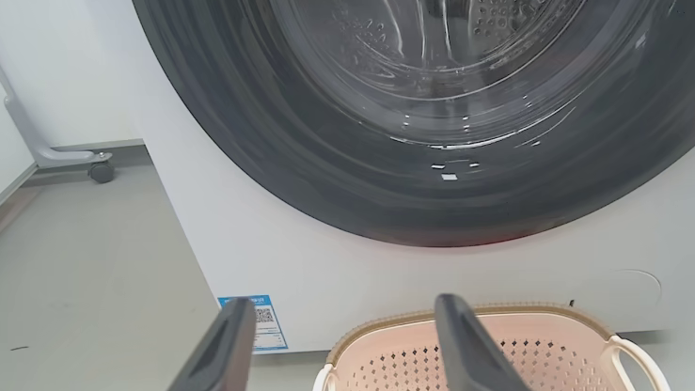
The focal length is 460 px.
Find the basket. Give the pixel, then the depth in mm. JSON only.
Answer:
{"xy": [395, 369], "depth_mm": 477}

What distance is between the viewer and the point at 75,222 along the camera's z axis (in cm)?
93.9

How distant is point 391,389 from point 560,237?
0.236 meters

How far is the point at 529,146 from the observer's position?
37.5 centimetres

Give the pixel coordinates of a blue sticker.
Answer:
(263,323)

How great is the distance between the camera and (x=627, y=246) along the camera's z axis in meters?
0.459

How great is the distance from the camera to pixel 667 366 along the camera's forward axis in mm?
518

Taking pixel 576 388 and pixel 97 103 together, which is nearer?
pixel 576 388

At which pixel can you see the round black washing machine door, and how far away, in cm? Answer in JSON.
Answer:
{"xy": [470, 69], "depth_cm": 40.2}

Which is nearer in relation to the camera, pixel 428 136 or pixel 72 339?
pixel 428 136

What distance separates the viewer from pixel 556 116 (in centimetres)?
37.8

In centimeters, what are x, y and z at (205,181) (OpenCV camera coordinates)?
(-13.4, -1.1, 43.4)

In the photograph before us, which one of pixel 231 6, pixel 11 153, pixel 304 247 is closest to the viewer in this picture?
pixel 231 6

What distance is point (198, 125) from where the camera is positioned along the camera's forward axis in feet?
1.217

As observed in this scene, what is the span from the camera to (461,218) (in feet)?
1.283

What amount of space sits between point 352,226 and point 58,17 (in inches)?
32.69

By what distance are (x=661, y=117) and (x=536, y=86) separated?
96mm

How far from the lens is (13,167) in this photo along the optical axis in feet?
3.135

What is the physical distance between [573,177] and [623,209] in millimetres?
107

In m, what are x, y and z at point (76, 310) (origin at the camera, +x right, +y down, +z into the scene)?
(-0.436, 0.187, 0.715)
